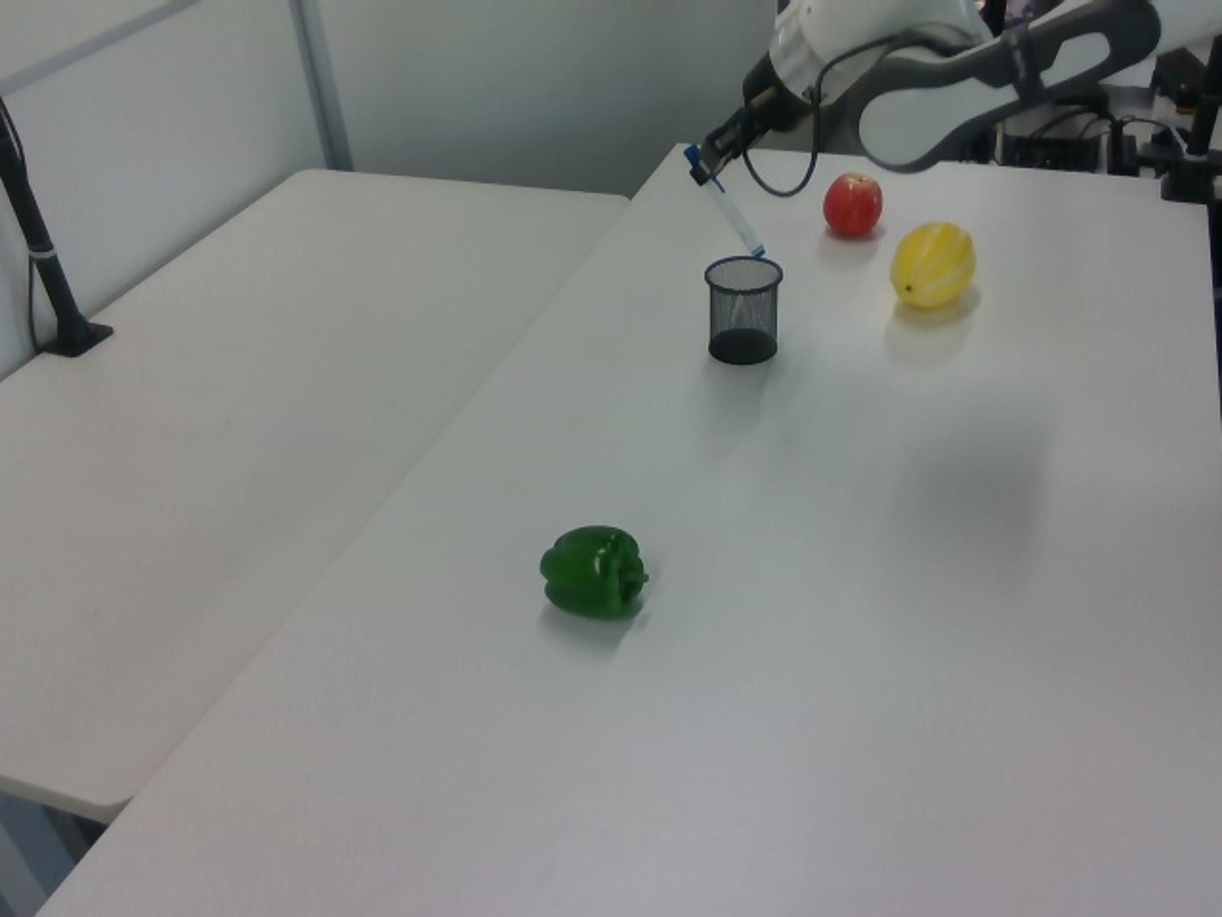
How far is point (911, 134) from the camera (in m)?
0.996
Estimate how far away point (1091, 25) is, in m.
0.903
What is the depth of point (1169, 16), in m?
0.893
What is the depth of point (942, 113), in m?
0.980
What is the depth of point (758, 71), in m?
1.150
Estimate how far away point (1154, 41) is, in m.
0.901
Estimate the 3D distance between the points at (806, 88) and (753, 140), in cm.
10.2
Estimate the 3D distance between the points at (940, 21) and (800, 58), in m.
0.129
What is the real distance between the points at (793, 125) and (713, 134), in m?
0.081
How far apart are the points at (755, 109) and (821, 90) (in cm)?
7.6
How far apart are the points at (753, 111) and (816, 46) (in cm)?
10.4
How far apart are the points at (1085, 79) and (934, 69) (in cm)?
11.9
